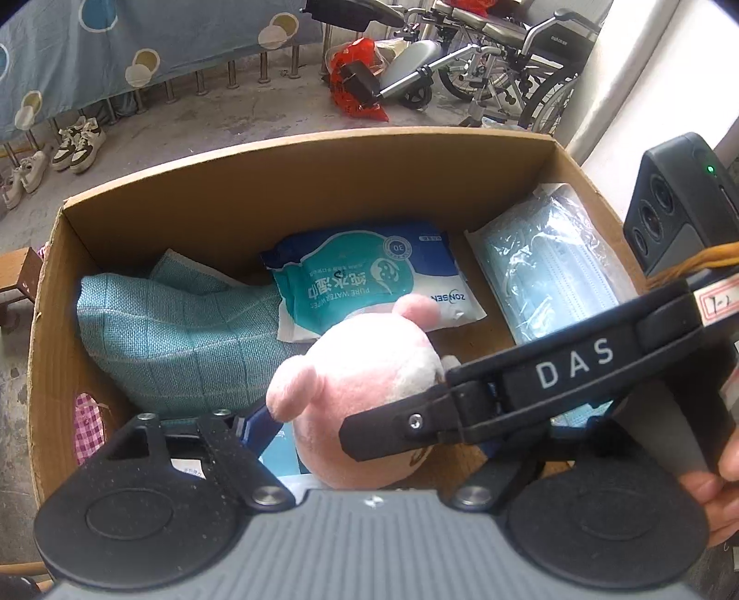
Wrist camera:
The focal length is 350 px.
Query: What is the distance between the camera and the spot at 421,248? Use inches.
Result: 9.6
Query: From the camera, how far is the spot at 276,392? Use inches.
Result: 4.6
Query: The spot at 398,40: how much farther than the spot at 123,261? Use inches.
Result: 32.6
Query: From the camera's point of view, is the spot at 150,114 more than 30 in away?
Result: yes
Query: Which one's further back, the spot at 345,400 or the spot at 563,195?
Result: spot at 563,195
